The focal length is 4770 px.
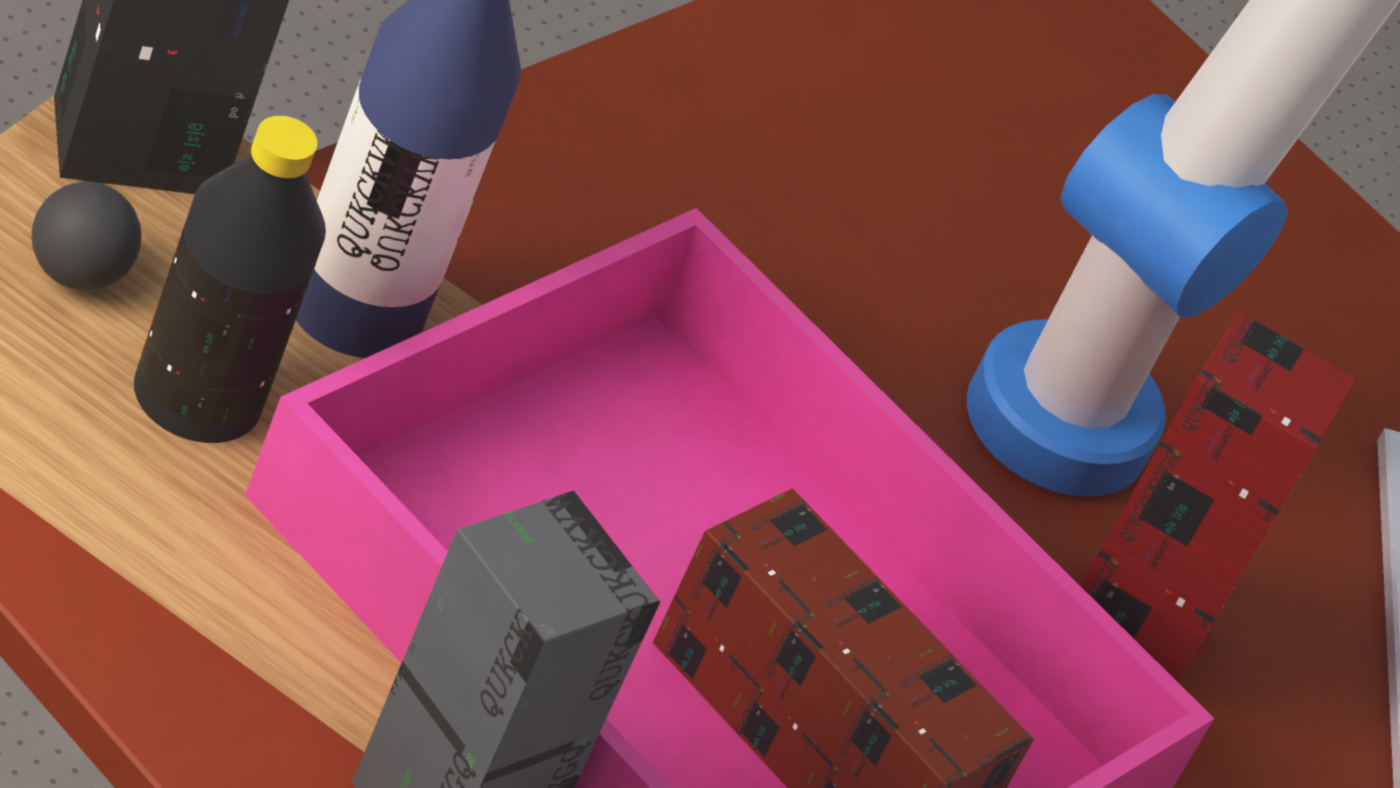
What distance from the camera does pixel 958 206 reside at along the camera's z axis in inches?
108.32

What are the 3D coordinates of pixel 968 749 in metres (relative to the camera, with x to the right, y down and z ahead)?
(0.131, 0.174, 2.329)

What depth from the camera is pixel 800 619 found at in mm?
2354

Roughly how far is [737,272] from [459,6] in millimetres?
257

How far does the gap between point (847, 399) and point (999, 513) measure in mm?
107

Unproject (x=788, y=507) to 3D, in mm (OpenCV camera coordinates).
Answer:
(45, 57, 2405)

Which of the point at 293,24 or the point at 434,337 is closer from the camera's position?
the point at 434,337

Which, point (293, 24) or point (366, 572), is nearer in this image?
point (366, 572)

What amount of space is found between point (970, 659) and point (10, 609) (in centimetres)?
51.0

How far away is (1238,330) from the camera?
244.2cm

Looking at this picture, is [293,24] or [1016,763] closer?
[1016,763]

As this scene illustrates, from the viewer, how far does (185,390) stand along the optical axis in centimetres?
241.5

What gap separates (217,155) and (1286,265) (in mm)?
660

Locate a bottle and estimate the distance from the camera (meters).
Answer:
(234,290), 2.362 meters

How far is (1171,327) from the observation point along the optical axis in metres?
2.565

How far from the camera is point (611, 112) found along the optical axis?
2713mm

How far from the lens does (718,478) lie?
2.534 meters

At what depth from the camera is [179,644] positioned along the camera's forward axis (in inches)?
92.24
